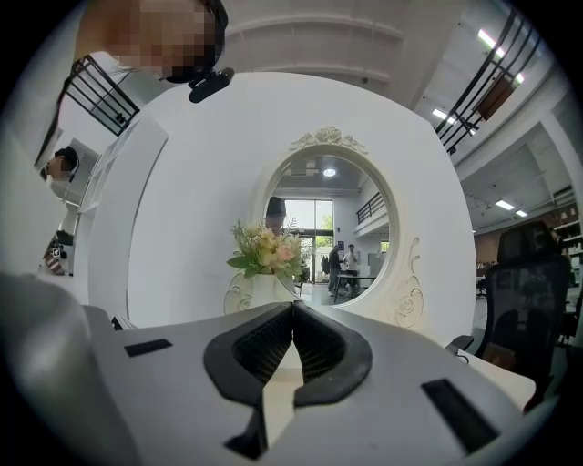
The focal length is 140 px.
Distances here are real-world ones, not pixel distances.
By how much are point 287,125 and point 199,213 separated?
54.5cm

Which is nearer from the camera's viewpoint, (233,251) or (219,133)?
(233,251)

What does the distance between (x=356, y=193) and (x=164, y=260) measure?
83.9cm

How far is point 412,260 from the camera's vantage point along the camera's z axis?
1.174 feet

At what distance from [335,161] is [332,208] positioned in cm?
20.4

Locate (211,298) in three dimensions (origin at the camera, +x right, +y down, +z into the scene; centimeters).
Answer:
(-28.5, 23.1, 42.4)

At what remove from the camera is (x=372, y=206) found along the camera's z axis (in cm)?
46.1

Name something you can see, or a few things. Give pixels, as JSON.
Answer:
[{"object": "oval mirror", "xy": [328, 227]}]

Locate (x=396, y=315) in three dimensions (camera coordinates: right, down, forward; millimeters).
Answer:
(328, 258, 333)

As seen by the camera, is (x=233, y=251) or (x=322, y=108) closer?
(x=233, y=251)

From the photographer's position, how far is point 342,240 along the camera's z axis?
44.4 cm

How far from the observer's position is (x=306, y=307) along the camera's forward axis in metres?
0.095

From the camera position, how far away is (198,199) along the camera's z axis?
50.3 cm

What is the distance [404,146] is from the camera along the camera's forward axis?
1.494ft

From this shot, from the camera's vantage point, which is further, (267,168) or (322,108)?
(322,108)

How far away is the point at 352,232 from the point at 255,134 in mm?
595

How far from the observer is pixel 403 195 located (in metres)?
0.405

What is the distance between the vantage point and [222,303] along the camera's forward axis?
0.417 metres
